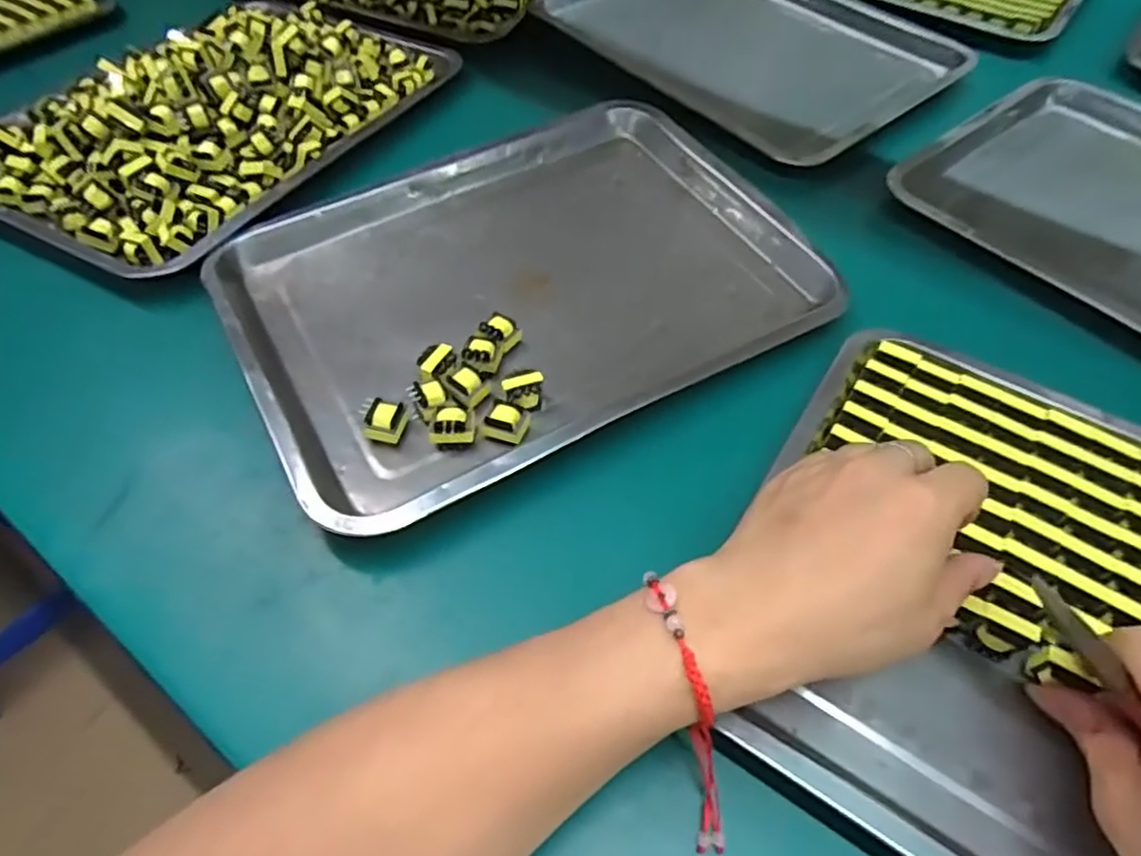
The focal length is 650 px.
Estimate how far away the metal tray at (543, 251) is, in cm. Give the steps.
Opposite edges: (283, 471), (796, 226)
Real size ≈ 39.8 cm
Size in the image = sqrt((796 - 283)^2 + (471 - 226)^2) = 569 px
Distance from the camera = focal length * real size / size in the image = 650 * 39.8 / 569 = 45.5 cm
